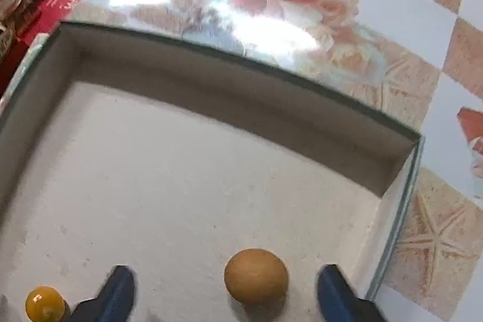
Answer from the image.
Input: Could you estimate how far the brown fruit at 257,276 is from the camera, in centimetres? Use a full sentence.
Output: In camera coordinates, the brown fruit at 257,276 has a depth of 12.0 centimetres.
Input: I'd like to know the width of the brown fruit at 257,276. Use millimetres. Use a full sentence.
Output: The width of the brown fruit at 257,276 is 26 millimetres.
